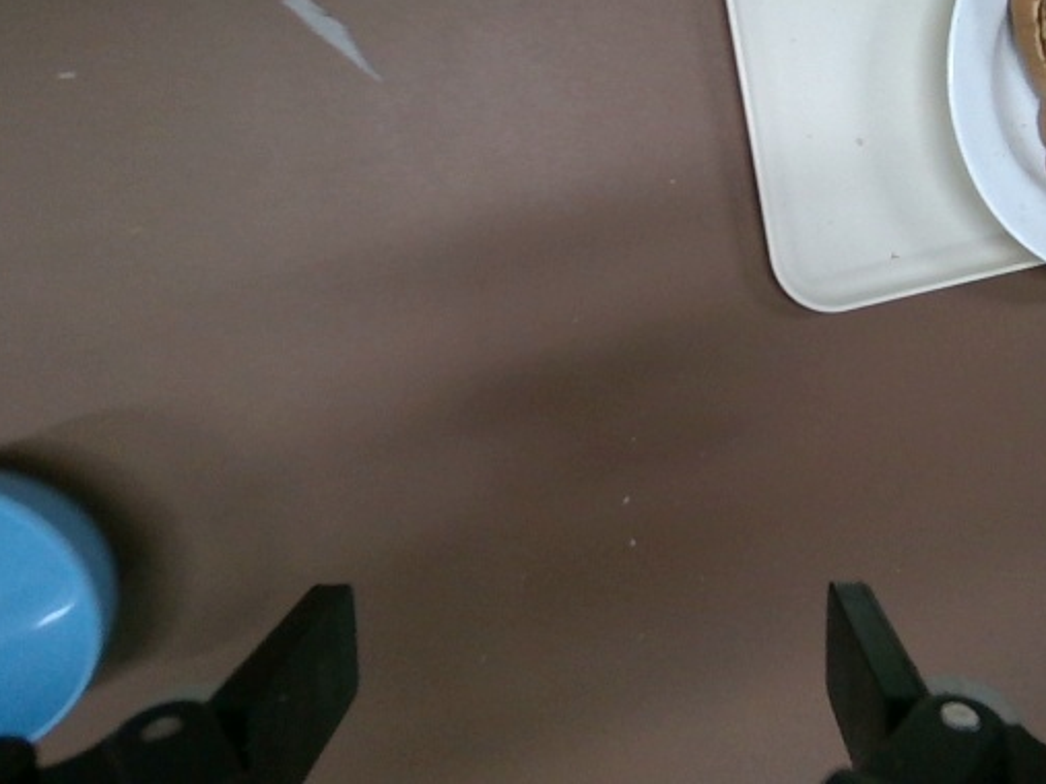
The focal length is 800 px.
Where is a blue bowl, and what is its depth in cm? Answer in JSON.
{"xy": [48, 589], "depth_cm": 37.4}
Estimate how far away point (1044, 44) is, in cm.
37.7
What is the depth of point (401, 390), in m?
0.393
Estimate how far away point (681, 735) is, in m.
0.445
